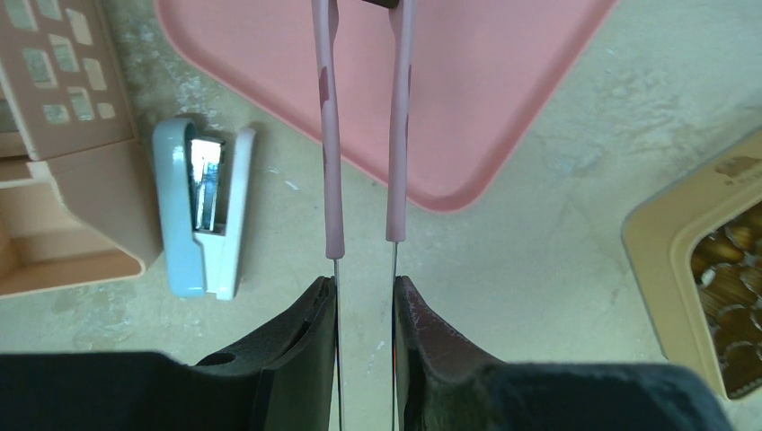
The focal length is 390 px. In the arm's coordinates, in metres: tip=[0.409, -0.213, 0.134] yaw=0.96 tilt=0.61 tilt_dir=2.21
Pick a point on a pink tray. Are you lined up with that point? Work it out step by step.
Pink tray: at (499, 48)
Spot straight below the gripper: (337, 213)
Gap right in the picture ≈ 0.104 m
Gap up in the picture ≈ 0.104 m
Picture right, in the arm's axes = (cos(yaw), sin(yaw)) = (cos(0.96), sin(0.96)) = (0.574, 0.819)
Picture up, in the arm's axes = (-sin(yaw), cos(yaw)) = (-0.819, 0.574)
Move = gap right × picture right + gap up × picture up = 0.104 × (0.574, 0.819) + 0.104 × (-0.819, 0.574) = (-0.025, 0.145) m
New position = tip + move = (0.409, -0.213) + (-0.025, 0.145) = (0.384, -0.068) m
Distance to move = √((-0.025)² + 0.145²) = 0.147 m
Lined up (within 0.02 m)? 0.147 ≥ 0.02, so no
